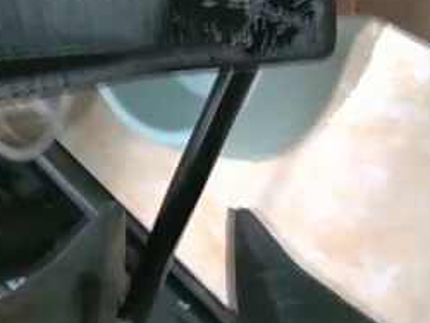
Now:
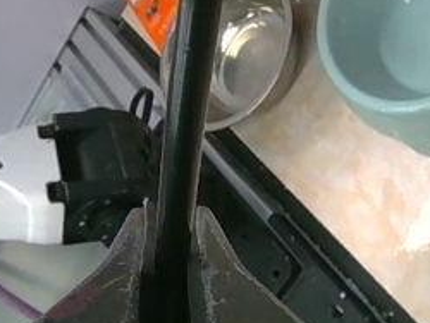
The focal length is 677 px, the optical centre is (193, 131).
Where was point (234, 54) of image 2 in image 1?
hidden
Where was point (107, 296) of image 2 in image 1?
on the gripper
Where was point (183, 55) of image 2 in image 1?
moved
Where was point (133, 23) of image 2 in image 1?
out of view
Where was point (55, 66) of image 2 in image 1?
out of view
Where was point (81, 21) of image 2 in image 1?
out of view
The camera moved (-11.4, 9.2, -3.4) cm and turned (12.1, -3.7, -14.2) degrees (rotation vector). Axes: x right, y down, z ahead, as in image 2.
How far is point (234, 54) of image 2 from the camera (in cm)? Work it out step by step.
Same point in image 1: hidden, so can't triangulate
Estimated depth ≈ 55.3 cm
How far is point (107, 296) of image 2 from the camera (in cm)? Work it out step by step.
Same point in image 1: it moves with the camera, so can't triangulate
Estimated depth ≈ 9.4 cm
